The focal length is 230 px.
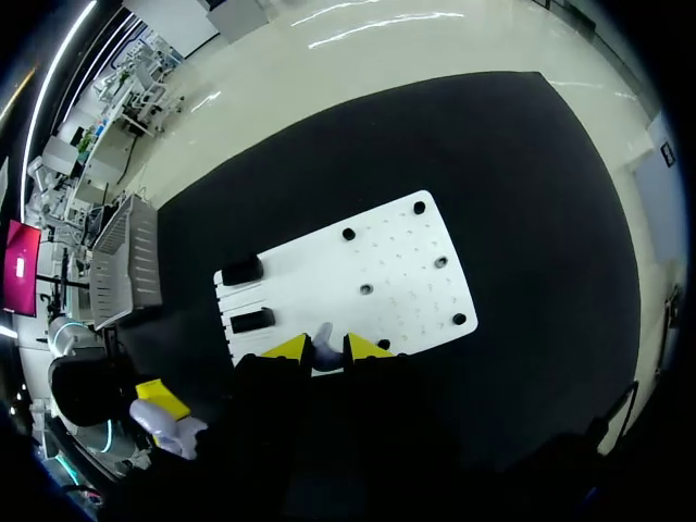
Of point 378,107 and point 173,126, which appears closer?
point 378,107

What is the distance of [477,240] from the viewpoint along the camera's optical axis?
0.694ft

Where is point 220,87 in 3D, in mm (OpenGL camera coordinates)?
(-1266, 1841, -1810)

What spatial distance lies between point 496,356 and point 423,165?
0.232 meters

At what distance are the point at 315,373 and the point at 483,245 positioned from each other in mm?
231

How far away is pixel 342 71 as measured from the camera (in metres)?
1.308

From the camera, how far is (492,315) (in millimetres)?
194

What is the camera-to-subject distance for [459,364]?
0.195 metres

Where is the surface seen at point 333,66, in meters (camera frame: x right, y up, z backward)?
(-0.012, 1.451, -1.348)

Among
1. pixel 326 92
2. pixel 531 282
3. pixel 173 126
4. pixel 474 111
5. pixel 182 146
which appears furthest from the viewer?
pixel 173 126

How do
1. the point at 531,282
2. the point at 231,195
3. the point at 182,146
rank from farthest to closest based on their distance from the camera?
the point at 182,146
the point at 231,195
the point at 531,282

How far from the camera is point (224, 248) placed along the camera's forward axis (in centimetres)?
30.4

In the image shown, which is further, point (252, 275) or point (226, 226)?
point (226, 226)

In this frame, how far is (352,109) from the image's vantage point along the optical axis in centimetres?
28.7

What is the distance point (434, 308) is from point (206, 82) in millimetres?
3397

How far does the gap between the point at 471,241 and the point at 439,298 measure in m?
0.070

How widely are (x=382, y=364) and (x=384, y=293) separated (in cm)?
14.7

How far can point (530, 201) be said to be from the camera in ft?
0.645

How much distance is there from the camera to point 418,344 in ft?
0.686

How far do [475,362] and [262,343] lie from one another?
246mm

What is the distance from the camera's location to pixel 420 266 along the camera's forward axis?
222 millimetres

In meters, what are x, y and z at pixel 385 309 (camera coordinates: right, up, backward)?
(0.051, -0.056, -0.225)

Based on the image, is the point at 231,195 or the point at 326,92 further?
the point at 326,92
